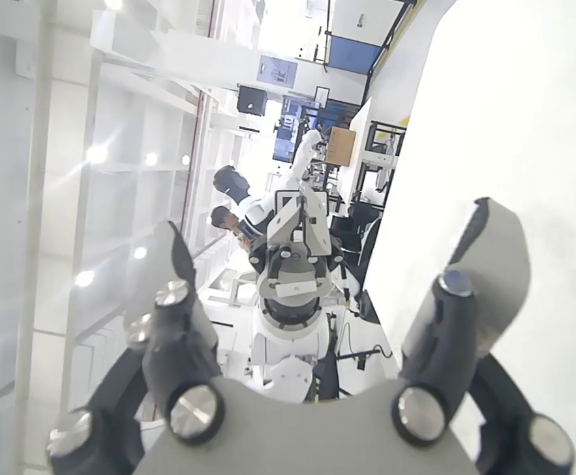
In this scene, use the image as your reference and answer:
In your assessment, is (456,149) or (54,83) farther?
(54,83)

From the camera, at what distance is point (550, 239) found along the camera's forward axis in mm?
194

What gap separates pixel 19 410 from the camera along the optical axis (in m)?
3.511

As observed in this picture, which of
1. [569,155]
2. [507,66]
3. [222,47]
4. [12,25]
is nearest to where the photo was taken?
[569,155]

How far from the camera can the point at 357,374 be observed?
3.097 metres

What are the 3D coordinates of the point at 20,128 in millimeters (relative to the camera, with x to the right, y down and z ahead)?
(-2454, -1027, 2878)

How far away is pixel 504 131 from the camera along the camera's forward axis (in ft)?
0.860

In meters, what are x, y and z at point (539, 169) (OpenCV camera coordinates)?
(0.204, -0.055, 0.212)

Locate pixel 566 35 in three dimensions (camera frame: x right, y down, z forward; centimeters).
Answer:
(22.5, -16.2, 19.9)

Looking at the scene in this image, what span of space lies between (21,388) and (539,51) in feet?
15.502

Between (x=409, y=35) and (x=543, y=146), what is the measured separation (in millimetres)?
3775

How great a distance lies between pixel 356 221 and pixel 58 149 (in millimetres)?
3007

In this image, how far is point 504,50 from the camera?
11.06 inches

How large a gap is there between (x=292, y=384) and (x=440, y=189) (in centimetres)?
32.3

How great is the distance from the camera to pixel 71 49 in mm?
2798

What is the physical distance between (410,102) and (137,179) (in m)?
3.659

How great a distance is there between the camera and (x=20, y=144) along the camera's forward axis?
9.571 ft

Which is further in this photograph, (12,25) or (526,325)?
(12,25)

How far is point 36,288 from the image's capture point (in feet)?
10.895

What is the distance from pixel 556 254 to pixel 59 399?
4.666m

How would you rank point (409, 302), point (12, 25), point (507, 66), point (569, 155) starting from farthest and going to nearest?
point (12, 25), point (409, 302), point (507, 66), point (569, 155)

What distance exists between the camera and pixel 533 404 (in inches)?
7.55

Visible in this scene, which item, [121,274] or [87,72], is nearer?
[87,72]
